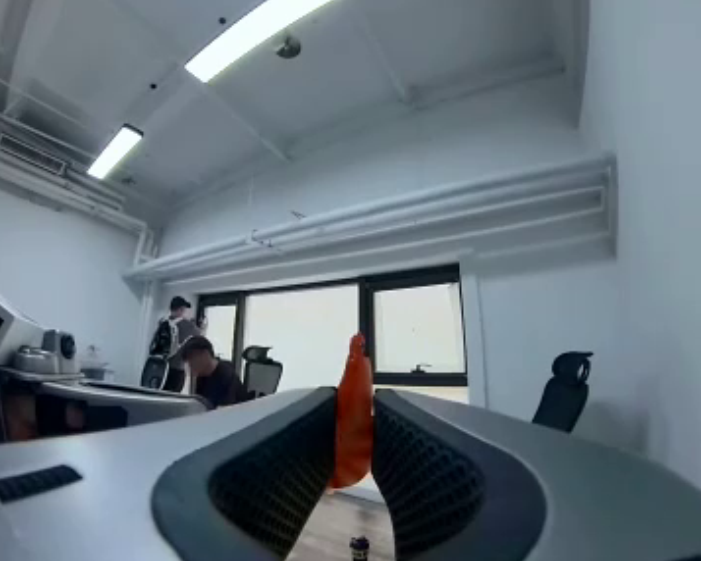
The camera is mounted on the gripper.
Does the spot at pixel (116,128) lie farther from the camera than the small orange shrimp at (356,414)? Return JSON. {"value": true}
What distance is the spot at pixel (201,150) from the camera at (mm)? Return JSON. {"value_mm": 3033}
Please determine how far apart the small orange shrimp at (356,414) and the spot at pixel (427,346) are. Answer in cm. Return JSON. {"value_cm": 239.4}
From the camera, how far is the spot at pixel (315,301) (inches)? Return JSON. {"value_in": 118.2}
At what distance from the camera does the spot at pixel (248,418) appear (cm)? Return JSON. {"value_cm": 9.0}
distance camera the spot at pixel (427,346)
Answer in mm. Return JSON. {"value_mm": 2366}
